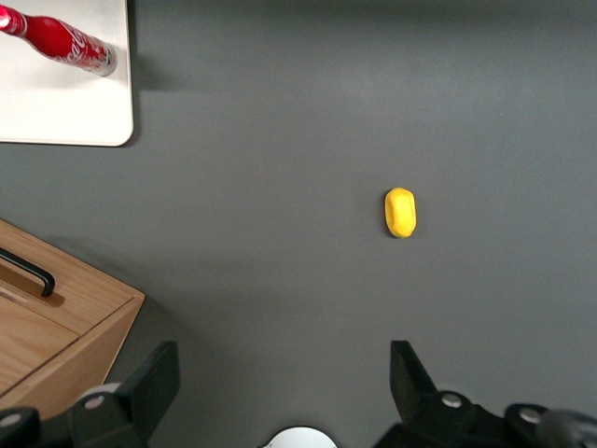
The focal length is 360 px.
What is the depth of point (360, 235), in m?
0.623
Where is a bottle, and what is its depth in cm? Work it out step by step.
Location: (61, 42)
Endpoints: (47, 57), (64, 23)
Span in pixels = sqrt((64 - 47)^2 + (57 - 23)^2) = 38 px
Real span ≈ 4.8 cm
Depth = focal length * real span / span in pixels = 360 * 4.8 / 38 = 45.5 cm
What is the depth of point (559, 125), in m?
0.579
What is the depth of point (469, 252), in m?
0.625
